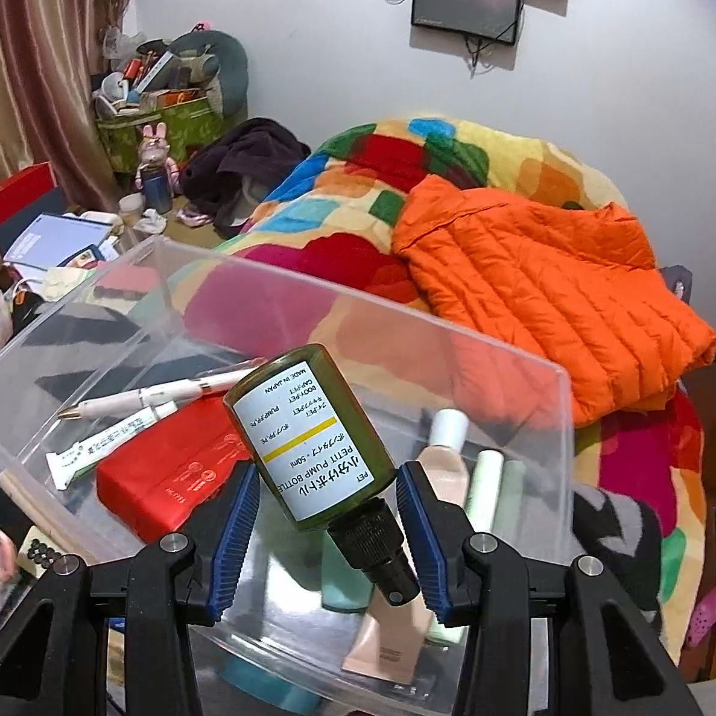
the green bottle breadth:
3.6 centimeters
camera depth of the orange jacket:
35.2 centimeters
